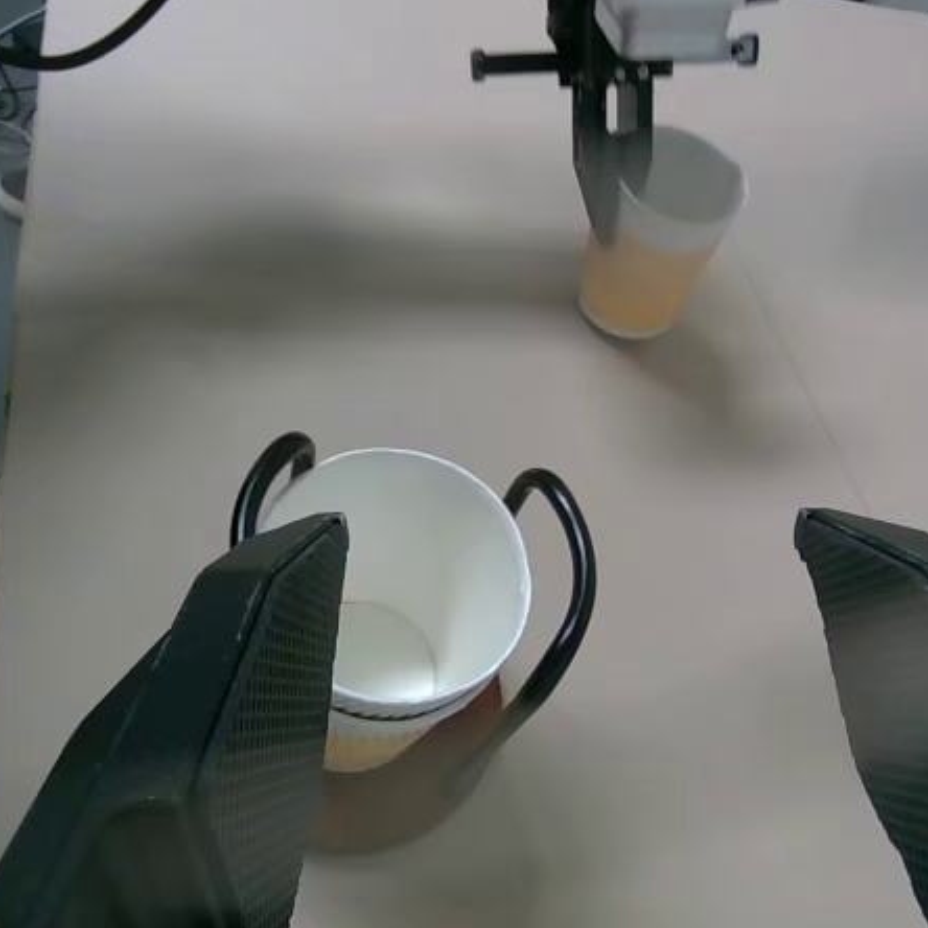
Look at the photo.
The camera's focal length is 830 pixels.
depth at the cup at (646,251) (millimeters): 377
